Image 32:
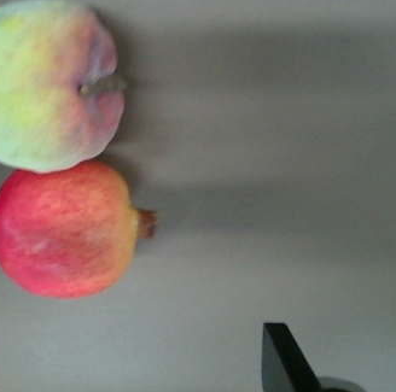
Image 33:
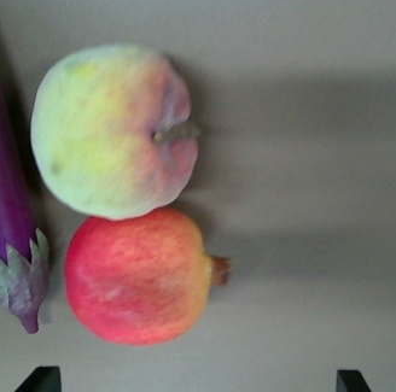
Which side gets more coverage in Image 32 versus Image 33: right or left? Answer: right
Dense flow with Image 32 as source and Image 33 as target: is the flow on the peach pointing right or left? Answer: right
